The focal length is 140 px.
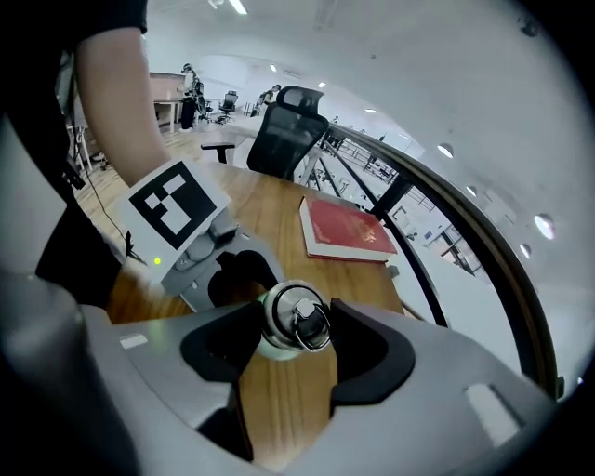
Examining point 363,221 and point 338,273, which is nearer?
point 338,273

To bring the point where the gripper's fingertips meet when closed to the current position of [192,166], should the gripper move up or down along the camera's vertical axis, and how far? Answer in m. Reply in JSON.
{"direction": "up", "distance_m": 0.106}

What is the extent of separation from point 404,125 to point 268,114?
4565 mm

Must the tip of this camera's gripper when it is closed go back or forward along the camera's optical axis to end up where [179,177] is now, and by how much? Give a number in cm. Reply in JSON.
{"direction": "back", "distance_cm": 2.3}

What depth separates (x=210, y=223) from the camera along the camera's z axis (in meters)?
0.107

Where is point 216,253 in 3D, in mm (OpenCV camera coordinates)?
(-83, 21, 128)

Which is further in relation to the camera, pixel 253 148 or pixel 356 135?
pixel 253 148

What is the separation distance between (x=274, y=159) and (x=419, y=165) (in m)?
0.811

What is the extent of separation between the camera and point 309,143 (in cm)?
75.7

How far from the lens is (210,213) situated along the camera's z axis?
0.107 metres

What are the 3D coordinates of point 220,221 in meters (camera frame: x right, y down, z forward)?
(-0.069, -0.010, 0.115)

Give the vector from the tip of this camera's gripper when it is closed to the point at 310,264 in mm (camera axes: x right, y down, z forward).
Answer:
(31, 12, 172)

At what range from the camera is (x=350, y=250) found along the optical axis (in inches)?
11.42

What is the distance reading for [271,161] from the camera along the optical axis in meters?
0.884

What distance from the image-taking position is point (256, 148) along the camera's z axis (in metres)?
0.892

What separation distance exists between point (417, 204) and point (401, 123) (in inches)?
114.39

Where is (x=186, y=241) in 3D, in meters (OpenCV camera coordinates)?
(-0.085, 0.007, 0.090)

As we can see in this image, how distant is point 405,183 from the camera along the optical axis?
1.412 feet

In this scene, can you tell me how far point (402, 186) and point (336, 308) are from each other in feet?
1.849

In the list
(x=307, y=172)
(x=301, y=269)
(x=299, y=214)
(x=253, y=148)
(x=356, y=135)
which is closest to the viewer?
(x=301, y=269)

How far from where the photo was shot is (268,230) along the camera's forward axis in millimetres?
302

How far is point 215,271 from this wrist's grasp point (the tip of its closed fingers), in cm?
7.8

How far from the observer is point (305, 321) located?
0.314ft

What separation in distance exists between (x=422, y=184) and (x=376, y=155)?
1.057ft

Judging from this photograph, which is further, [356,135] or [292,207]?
[356,135]

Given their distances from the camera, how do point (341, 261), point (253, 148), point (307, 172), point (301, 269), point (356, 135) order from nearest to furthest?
point (301, 269)
point (341, 261)
point (356, 135)
point (253, 148)
point (307, 172)

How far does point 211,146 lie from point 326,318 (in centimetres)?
100.2
